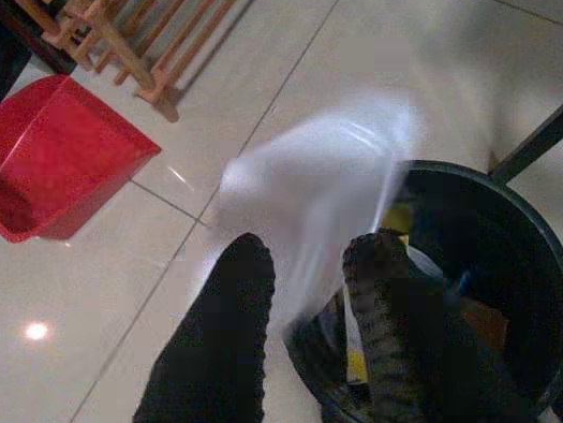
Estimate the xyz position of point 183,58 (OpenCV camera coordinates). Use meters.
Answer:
(-0.146, -0.229, 0.656)

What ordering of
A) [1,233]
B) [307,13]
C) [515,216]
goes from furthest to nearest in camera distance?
[307,13] > [1,233] > [515,216]

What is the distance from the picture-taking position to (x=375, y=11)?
0.737 metres

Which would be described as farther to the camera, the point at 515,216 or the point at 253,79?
the point at 253,79

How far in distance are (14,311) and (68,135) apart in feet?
0.992

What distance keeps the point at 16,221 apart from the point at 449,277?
2.089 ft

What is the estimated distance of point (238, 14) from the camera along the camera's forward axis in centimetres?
76.9

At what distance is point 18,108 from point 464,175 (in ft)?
2.296

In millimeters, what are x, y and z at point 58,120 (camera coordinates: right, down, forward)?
(-384, -156, 746)

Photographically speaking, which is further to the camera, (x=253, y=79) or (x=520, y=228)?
(x=253, y=79)

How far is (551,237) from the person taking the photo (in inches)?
14.55

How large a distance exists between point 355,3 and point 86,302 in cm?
66.0

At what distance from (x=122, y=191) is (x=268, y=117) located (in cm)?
26.9

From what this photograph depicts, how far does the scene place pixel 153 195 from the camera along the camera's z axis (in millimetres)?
707

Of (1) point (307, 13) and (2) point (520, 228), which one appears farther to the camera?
(1) point (307, 13)

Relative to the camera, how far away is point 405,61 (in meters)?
0.707

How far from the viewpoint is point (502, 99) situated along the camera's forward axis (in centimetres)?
66.8

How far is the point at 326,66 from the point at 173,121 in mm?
271

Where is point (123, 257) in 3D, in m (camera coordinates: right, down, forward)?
(-0.251, 0.073, 0.687)

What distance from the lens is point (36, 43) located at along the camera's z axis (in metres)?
0.691

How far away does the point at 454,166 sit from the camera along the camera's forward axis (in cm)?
40.0

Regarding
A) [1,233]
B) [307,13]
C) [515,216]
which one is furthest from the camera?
[307,13]

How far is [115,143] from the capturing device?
72.8 centimetres
